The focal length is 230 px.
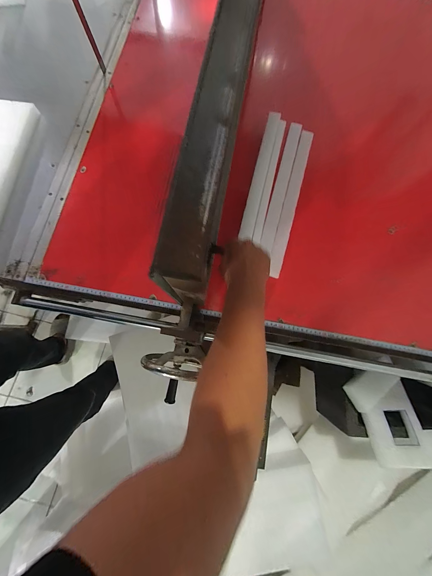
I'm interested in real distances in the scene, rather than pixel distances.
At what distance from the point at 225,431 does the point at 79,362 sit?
1379 mm

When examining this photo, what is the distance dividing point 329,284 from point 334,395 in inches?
16.90

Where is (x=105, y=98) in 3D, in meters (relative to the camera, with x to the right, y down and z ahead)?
(-0.313, -0.545, 0.611)

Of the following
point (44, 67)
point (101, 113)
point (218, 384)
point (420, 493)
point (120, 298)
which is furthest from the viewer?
point (420, 493)

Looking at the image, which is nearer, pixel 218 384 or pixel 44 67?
pixel 218 384

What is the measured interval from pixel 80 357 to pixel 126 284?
3.445 ft

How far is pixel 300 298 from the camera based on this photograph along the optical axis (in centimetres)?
53.7

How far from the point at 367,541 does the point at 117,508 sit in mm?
1146

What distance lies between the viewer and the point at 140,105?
636 millimetres

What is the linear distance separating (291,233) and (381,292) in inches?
9.81

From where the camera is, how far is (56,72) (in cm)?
65.7

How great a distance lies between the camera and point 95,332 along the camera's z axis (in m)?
1.186

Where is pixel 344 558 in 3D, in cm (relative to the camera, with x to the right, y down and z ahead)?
(43.2, 90.1, 83.0)

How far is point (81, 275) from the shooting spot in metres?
0.534

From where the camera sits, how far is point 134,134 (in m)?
0.612

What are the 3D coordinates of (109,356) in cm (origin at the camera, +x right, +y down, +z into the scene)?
(-57.7, 35.8, 125.6)

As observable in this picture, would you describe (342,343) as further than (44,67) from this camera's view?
No

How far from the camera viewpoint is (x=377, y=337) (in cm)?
52.3

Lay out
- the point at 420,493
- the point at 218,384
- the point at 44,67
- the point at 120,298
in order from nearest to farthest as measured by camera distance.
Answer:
the point at 218,384
the point at 120,298
the point at 44,67
the point at 420,493

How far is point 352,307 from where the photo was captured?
20.94 inches

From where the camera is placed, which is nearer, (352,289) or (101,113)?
(352,289)

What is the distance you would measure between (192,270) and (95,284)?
1.282ft

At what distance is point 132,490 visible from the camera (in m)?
0.192
